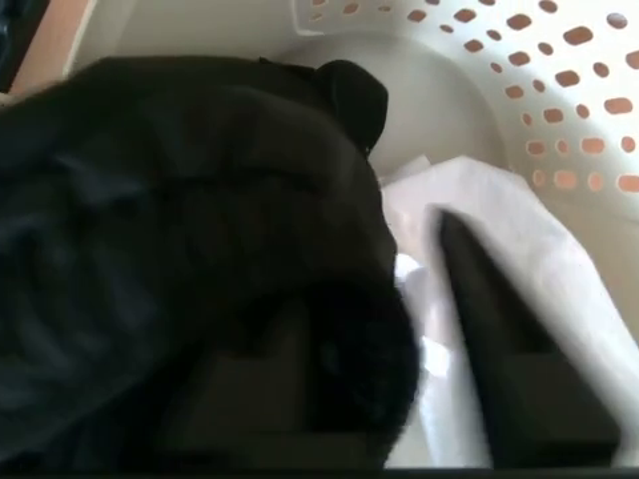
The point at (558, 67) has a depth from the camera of 35 centimetres.
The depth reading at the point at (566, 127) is 38 centimetres.
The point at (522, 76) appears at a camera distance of 39 centimetres.
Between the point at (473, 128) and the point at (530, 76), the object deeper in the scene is the point at (473, 128).
